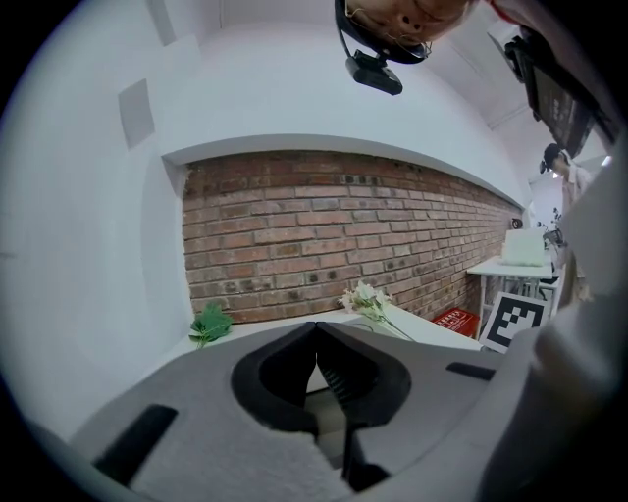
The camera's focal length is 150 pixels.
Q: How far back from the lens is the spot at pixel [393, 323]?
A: Looks like 0.407m.
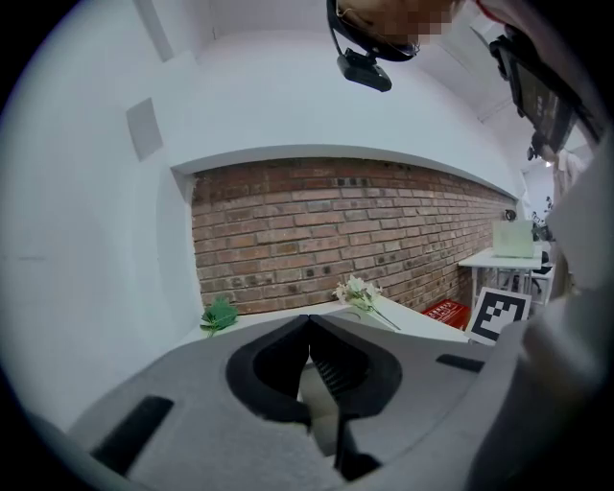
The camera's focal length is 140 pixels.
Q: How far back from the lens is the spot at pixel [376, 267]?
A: Looks like 0.684m.
